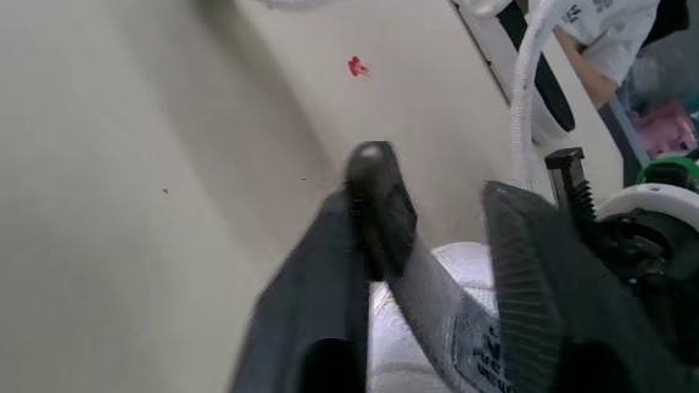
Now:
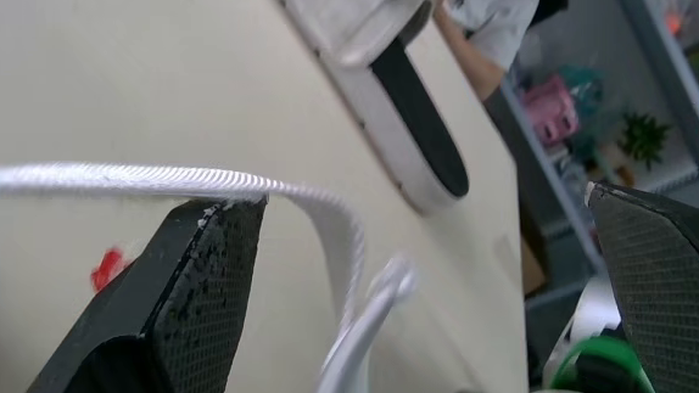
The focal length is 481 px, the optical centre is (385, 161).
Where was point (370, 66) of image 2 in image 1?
[497, 16]
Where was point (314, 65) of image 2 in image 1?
[456, 16]
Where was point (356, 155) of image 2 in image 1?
[484, 81]
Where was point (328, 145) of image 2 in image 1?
[464, 66]
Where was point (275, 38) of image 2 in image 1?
out of view
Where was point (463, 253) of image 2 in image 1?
hidden
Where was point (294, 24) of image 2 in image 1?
out of view
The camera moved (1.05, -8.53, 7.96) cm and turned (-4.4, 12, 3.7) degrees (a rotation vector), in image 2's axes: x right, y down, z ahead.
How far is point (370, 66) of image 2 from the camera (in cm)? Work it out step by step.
Match in image 1: (497, 16)
Lens distortion: small
With the camera's turn undone = (497, 16) rotated by (4.4, -12, -3.7) degrees = (385, -25)
Parallax in y = -25 - 66 = -91 px
Pixels from centre = -25 - 161 = -186 px
Depth = (focal length × move down - pixels from centre × move ahead) / parallax = (481 × (-8.53) - (-186) × 7.96) / (-91) = (-4102.93 - (-1480.56)) / (-91) = -2622.37 / (-91) = 28.8 cm
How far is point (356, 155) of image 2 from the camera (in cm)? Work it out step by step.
Match in image 1: (484, 81)
Lens distortion: small
With the camera's turn undone = (484, 81) rotated by (4.4, -12, -3.7) degrees = (376, 41)
Parallax in y = 41 - 155 = -114 px
Pixels from centre = 41 - 161 = -120 px
Depth = (focal length × move down - pixels from centre × move ahead) / parallax = (481 × (-8.53) - (-120) × 7.96) / (-114) = (-4102.93 - (-955.2)) / (-114) = -3147.73 / (-114) = 27.6 cm
